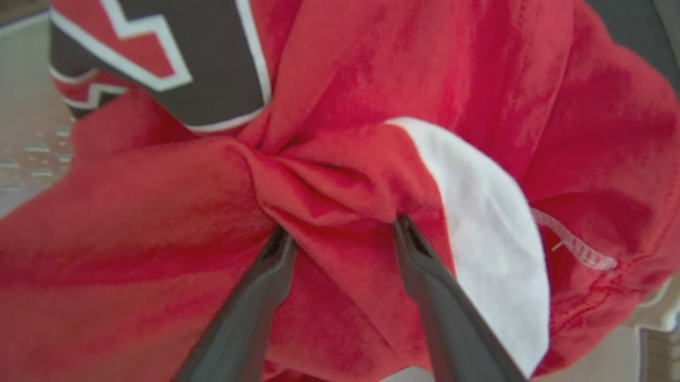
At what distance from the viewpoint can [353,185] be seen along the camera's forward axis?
88 millimetres

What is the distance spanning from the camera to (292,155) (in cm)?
8.9

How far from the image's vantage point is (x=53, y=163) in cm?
10.7
